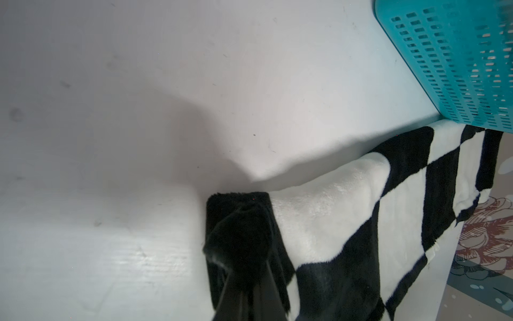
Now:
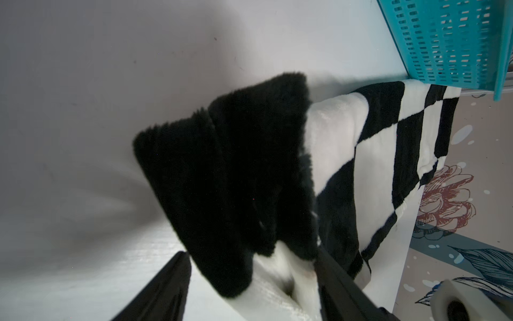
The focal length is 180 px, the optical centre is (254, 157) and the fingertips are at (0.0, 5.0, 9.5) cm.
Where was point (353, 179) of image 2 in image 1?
[377, 230]
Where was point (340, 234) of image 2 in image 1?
[359, 286]
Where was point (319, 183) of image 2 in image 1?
[335, 249]
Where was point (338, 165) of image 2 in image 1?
[355, 227]
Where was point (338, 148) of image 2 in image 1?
[354, 213]
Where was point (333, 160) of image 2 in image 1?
[350, 224]
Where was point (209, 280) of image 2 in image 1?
out of view
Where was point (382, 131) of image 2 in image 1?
[408, 178]
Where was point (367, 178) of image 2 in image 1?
[392, 225]
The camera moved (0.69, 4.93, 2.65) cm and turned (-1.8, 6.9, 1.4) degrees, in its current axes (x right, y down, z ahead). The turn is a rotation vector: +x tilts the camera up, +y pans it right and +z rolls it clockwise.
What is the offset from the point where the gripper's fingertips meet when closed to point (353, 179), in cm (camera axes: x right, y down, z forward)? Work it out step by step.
Same point in image 1: (377, 230)
Lens distortion: small, but non-square pixels can throw off triangulation
Depth by eye ≈ 22.8 cm
Right of the camera ≈ 12.6 cm
Down from the camera ≈ 2.6 cm
Offset = (right, down, depth) − fingertips = (12.6, 2.6, 22.8) − (0.0, 5.0, 9.5) = (12.6, -2.4, 13.3) cm
Would the fingertips close on that exact spot? no
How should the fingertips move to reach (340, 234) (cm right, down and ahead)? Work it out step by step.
Same point in image 1: (359, 286)
Lens distortion: small, but non-square pixels can throw off triangulation
Depth by eye ≈ 20.0 cm
Right of the camera ≈ 9.6 cm
Down from the camera ≈ 8.1 cm
Offset = (right, down, depth) − fingertips = (9.6, 8.1, 20.0) − (0.0, 5.0, 9.5) = (9.6, 3.1, 10.5) cm
Would the fingertips close on that exact spot? no
